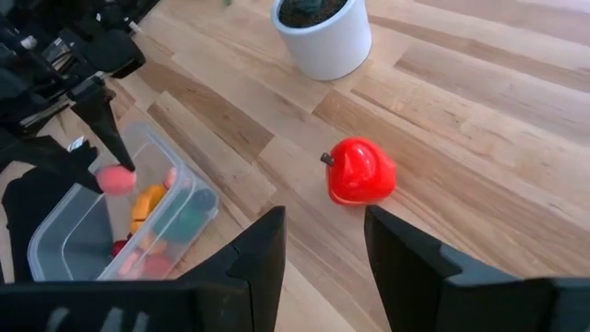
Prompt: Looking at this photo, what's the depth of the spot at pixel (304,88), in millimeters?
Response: Estimated at 359 mm.

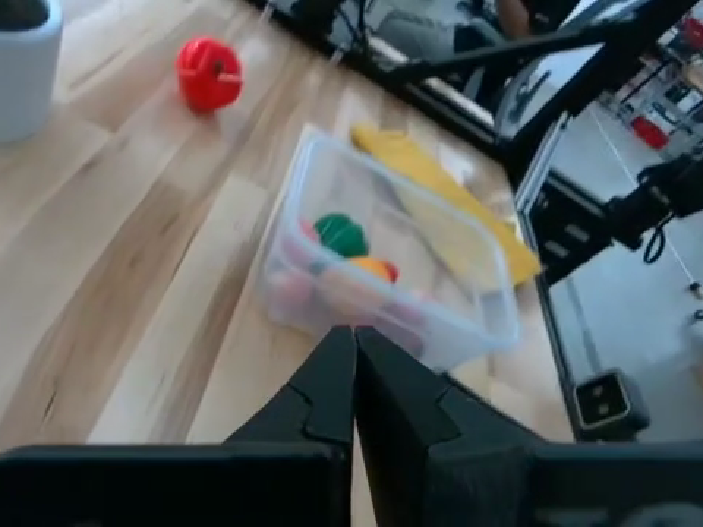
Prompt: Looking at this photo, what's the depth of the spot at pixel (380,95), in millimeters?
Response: Estimated at 663 mm.

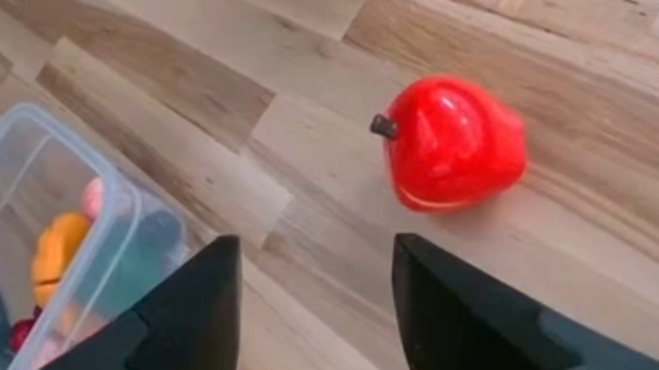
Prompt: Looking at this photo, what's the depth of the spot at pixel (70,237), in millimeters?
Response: Estimated at 326 mm.

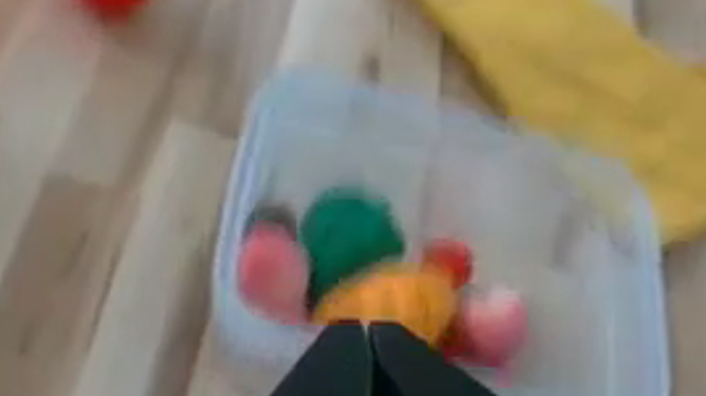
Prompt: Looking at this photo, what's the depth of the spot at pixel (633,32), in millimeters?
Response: Estimated at 541 mm.

